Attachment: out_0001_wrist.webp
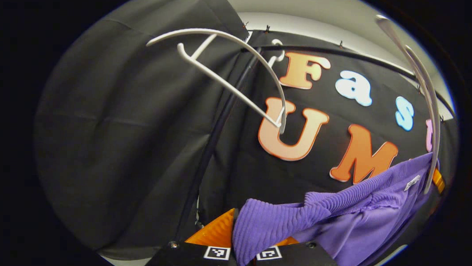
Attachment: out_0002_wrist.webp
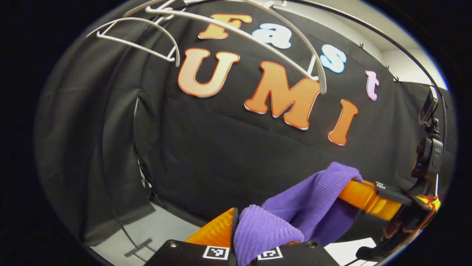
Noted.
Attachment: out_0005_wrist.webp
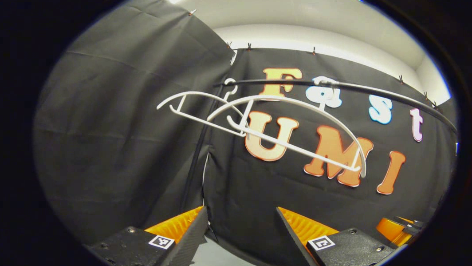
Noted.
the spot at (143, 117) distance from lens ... 24 inches.
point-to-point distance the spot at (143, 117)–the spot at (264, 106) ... 29 inches.
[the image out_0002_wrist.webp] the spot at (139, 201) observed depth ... 30 inches.
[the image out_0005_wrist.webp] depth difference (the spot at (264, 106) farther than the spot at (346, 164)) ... 13 inches.
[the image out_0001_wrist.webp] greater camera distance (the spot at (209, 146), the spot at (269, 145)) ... The spot at (269, 145).
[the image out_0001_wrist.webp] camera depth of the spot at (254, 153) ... 29 inches.
